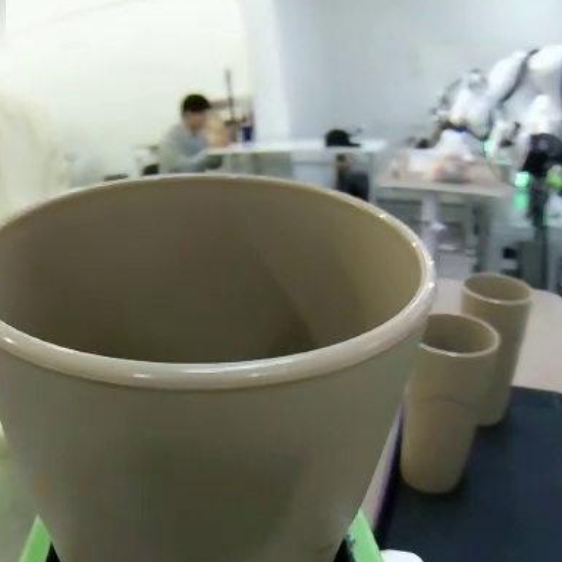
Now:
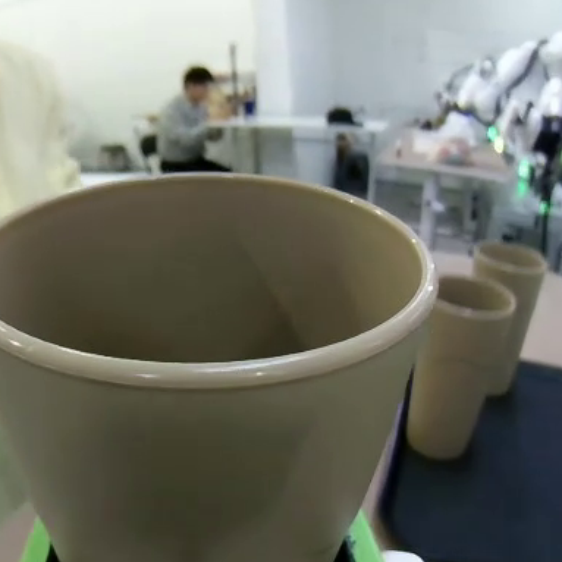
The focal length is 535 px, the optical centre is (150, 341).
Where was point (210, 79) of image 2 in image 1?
[207, 107]
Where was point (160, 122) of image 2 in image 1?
[161, 151]
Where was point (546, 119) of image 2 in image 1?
[534, 138]
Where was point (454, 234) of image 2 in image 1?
[456, 249]
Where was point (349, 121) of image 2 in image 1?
[347, 142]
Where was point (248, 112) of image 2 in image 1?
[247, 137]
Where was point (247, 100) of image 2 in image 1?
[245, 125]
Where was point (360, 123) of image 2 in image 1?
[357, 144]
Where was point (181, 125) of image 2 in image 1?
[181, 154]
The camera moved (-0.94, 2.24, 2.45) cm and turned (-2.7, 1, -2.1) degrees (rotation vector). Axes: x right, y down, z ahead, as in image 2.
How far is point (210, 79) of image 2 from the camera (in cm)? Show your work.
Match in image 1: (207, 107)
Lens distortion: too large to triangulate
Depth by eye: about 315.6 cm
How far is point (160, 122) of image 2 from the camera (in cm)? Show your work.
Match in image 1: (161, 151)
Lens distortion: too large to triangulate
Depth by eye: about 332.5 cm
